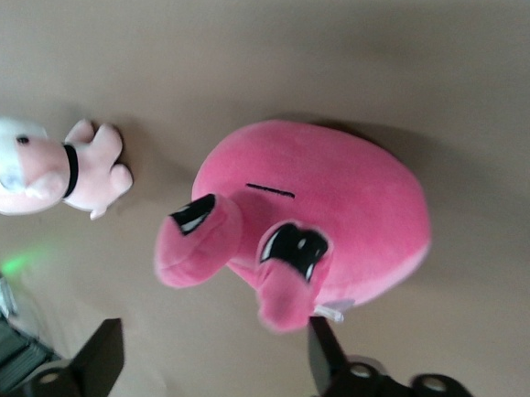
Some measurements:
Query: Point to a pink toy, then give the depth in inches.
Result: x=328, y=210, 8.1 in
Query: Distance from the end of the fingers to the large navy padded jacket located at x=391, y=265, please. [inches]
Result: I can't answer that: there isn't a large navy padded jacket in the photo.
